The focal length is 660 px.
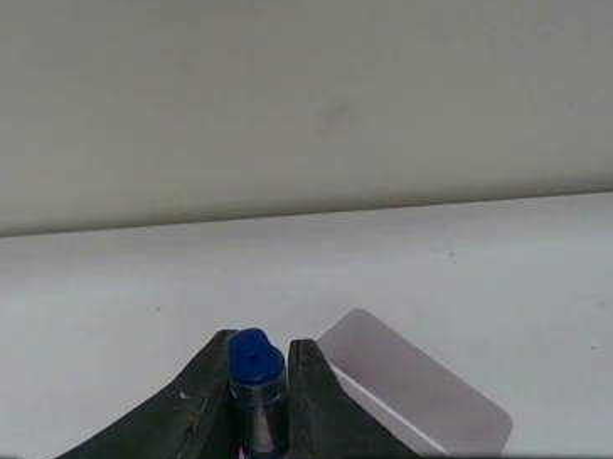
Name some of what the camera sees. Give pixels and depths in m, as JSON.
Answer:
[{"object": "pale lilac organizer", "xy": [416, 392], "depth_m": 0.302}, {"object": "blue-capped pen", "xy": [251, 357], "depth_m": 0.118}]

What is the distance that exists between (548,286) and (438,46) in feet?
0.596

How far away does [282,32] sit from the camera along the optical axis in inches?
12.52

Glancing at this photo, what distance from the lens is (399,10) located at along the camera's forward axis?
1.061 feet

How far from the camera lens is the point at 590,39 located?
36.8 centimetres

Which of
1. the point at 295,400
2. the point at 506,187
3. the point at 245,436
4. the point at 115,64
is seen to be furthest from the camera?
the point at 506,187

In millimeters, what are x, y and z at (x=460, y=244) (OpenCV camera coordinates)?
(102, 11, 443)

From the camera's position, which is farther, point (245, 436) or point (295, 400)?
point (245, 436)

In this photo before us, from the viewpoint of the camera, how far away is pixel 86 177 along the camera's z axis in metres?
0.367

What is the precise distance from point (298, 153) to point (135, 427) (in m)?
0.311

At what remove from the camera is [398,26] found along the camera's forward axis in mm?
330

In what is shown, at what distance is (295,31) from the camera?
1.046 feet

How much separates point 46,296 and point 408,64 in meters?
0.239

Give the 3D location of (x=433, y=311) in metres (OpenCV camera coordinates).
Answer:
(0.079, 0.052, 0.408)

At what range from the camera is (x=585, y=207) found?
0.481 meters

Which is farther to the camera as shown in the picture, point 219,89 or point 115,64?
point 219,89

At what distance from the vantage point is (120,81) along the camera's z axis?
32.0 cm

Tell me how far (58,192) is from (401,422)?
0.757 feet
